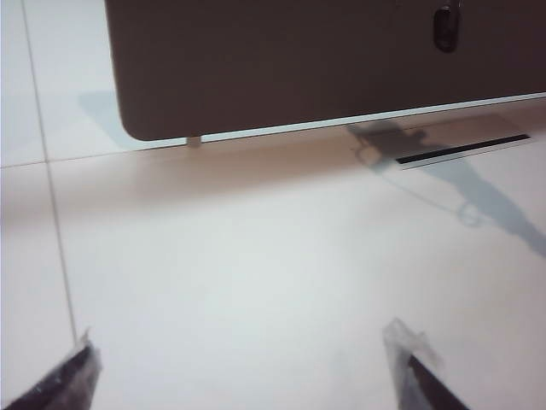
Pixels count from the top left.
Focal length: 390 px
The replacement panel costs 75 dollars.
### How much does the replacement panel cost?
75 dollars

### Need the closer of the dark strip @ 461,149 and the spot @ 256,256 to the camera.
spot @ 256,256

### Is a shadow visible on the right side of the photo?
Yes, a shadow falls across the pale surface on the right.

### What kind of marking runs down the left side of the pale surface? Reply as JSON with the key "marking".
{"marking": "thin line"}

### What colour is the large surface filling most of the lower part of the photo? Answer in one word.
White

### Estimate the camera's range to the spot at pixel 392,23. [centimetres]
61.9

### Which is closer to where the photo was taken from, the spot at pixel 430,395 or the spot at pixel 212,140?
spot at pixel 430,395

